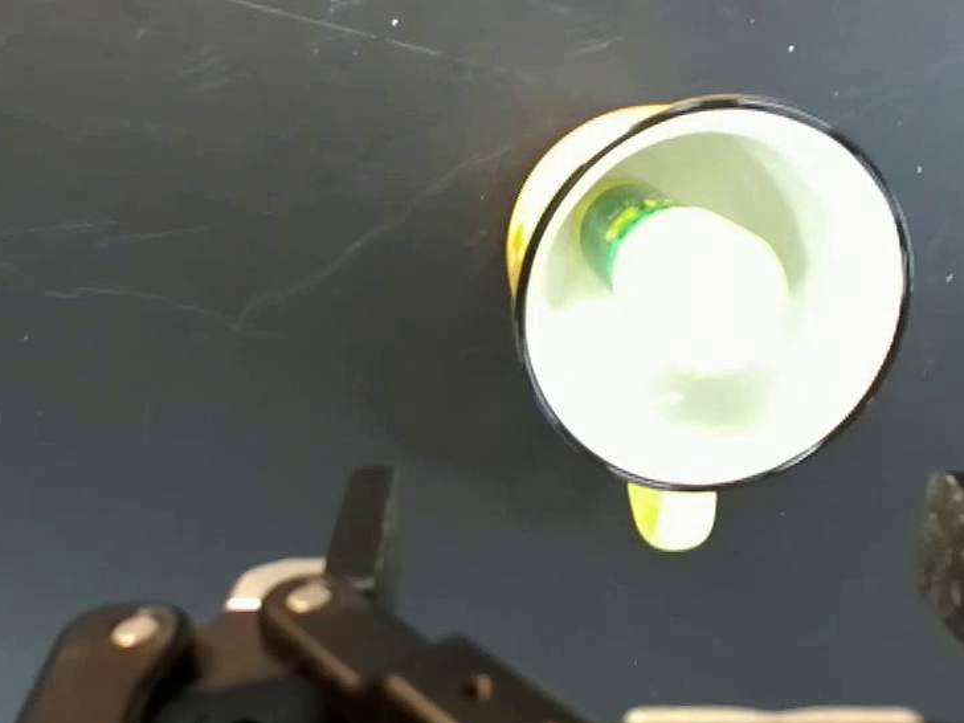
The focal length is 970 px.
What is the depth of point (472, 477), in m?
0.337
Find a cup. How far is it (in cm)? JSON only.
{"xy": [728, 158], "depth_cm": 24.8}
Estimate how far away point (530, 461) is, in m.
0.336
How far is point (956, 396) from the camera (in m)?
0.337
